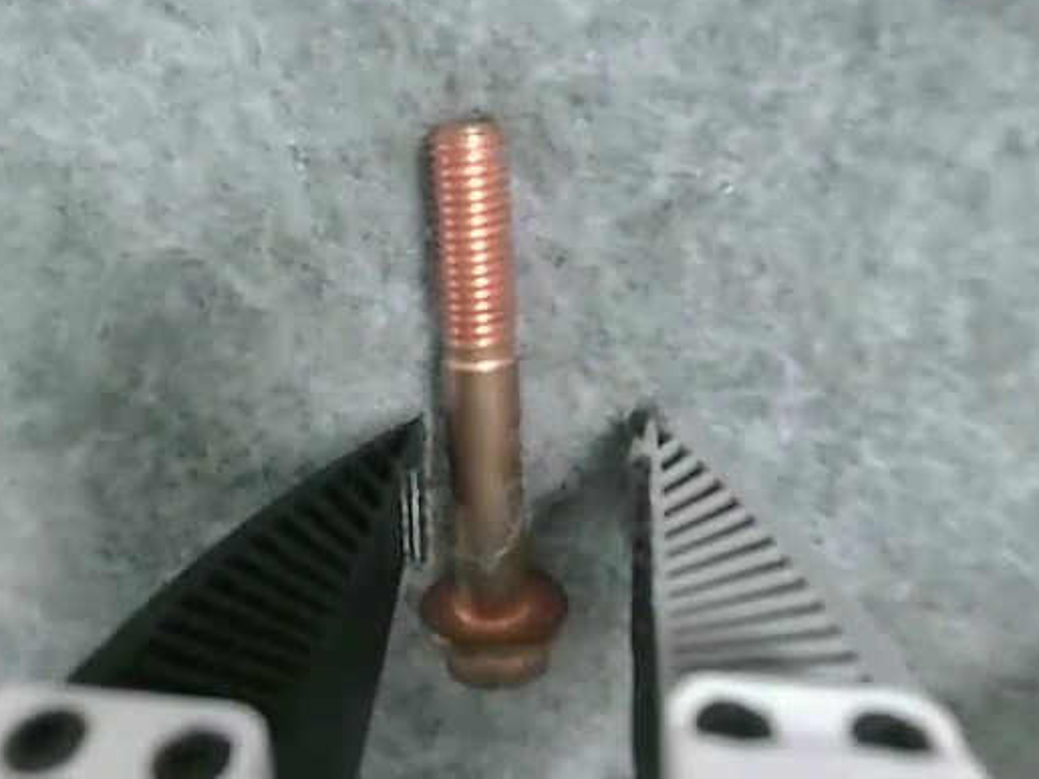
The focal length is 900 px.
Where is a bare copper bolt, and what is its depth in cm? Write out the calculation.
Location: (496, 612)
Edge pixels: (494, 123), (494, 687)
Size in the image = 687 − 123 = 564 px
True size ≈ 7.4 cm
Distance = focal length × true size / size in the image = 900 × 7.4 / 564 = 11.8 cm
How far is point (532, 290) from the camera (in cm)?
11.4
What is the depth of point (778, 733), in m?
0.070
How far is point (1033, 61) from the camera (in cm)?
9.7
